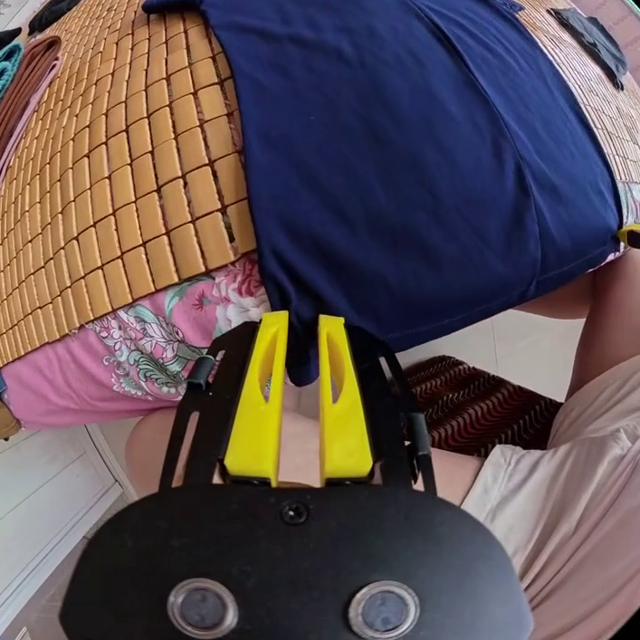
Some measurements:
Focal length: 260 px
Give the depth of the surface at [474, 433] relative to the camera. Report lengths in centimetres.
About 42.6 centimeters
Find the distance between the surface at [149, 258] and the camera. Report lengths in centimetres.
About 20.5 centimeters
Quick one: depth of the surface at [463, 267]? Report lengths in centimetres.
About 21.7 centimeters
which one is more distant the surface at [121, 396] or the surface at [336, 439]
The surface at [121, 396]
Is the surface at [420, 103] less than 30 centimeters from the camera?
Yes
What is the distance between the camera and the surface at [403, 278]? Report lengths in centimetres.
About 21.5 centimeters
Q: distance between the surface at [403, 278] and the surface at [336, 439]? Report lengths in centimetres.
About 17.4 centimeters
